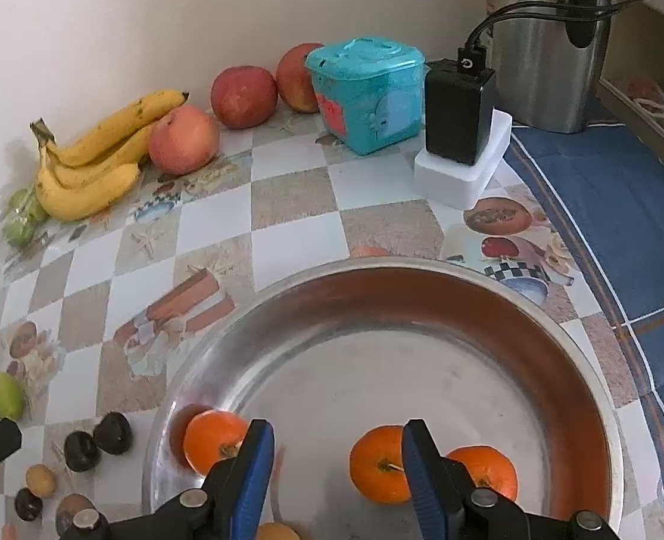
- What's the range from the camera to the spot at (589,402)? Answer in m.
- roughly 0.133 metres
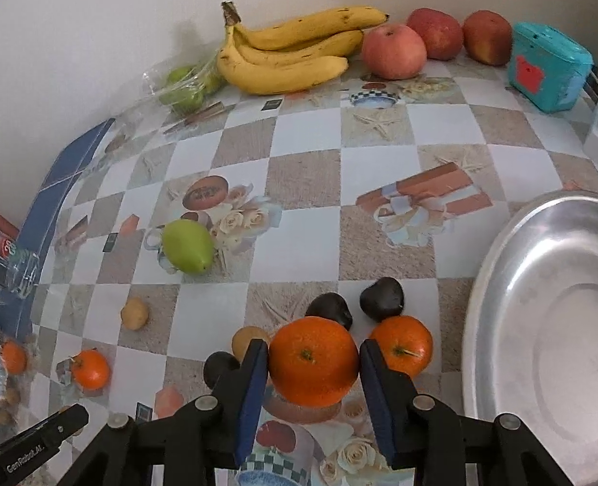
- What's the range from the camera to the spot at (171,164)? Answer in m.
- roughly 0.318 metres
